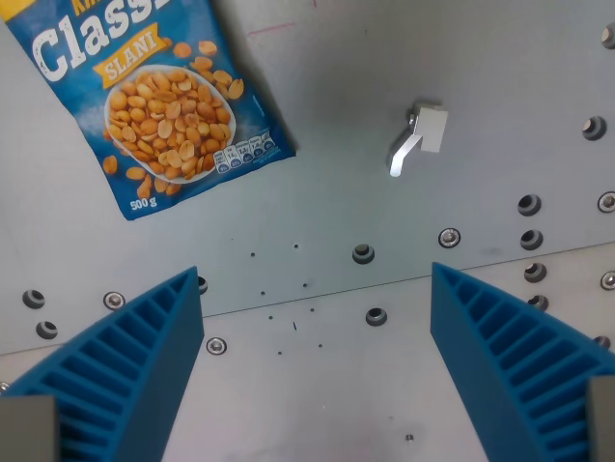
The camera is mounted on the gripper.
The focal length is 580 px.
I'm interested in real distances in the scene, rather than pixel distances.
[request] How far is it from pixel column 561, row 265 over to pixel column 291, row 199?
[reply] 231 millimetres or so.
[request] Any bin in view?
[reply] No.
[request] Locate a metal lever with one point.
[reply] column 418, row 135
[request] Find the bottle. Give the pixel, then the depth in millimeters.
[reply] I can't find the bottle in this picture.
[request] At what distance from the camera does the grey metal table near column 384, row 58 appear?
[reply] It's about 412 millimetres away.
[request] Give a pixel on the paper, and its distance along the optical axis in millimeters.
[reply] I don't see the paper anywhere in the frame.
